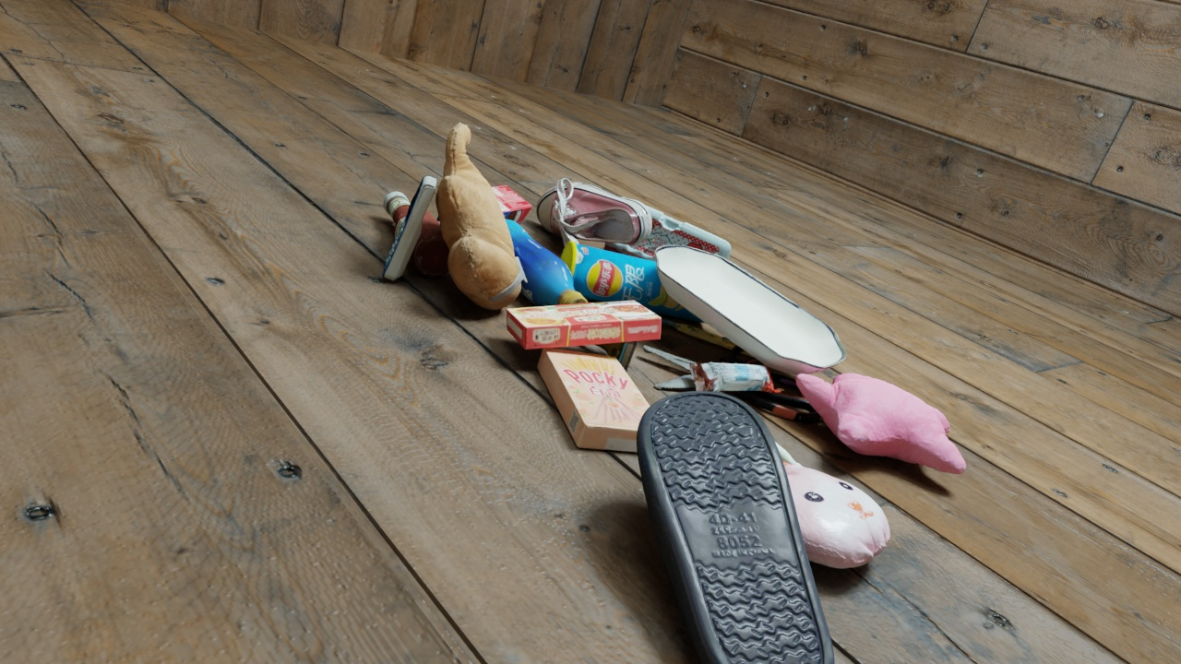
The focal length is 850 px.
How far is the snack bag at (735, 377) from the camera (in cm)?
93.6
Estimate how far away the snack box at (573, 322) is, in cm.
90.6
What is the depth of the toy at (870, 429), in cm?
93.4
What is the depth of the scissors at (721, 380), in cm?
97.5
